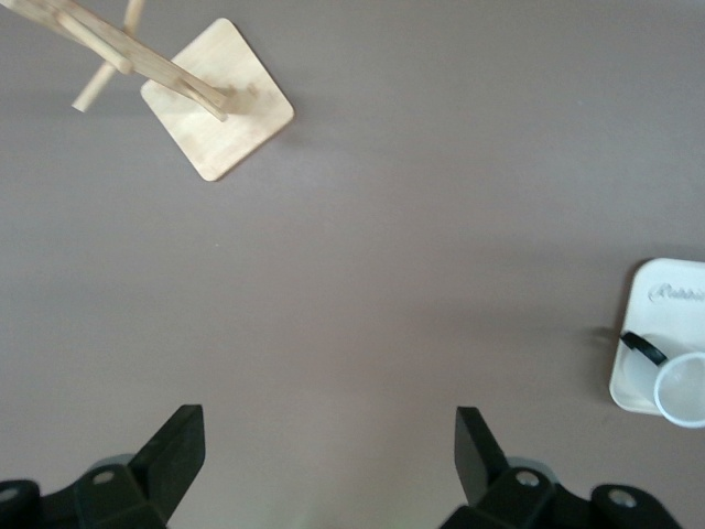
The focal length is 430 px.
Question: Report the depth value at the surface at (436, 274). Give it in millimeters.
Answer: 609

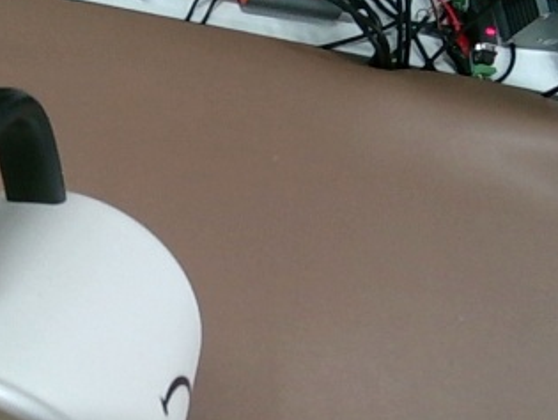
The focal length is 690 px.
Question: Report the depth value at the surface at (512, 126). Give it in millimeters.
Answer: 714

